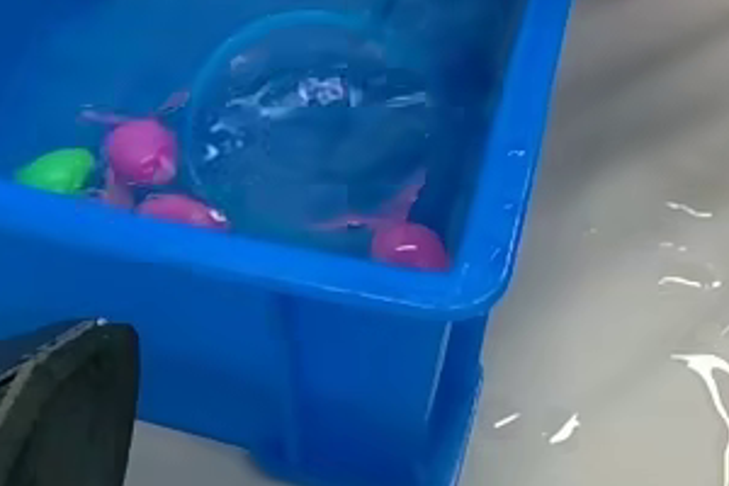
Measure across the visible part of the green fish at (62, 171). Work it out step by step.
True size ≈ 2.1 cm
Opposite edges: (18, 171), (93, 171)
Size in the image = 93 - 18 = 75 px
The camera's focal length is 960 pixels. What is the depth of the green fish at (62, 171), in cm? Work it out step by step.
Distance from the camera = focal length × true size / size in the image = 960 × 2.1 / 75 = 26.9 cm
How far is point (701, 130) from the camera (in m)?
0.311
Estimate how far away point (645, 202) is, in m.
0.288
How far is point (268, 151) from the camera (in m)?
0.267
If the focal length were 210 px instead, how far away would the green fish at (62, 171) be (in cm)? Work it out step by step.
Distance from the camera = focal length × true size / size in the image = 210 × 2.1 / 75 = 5.9 cm
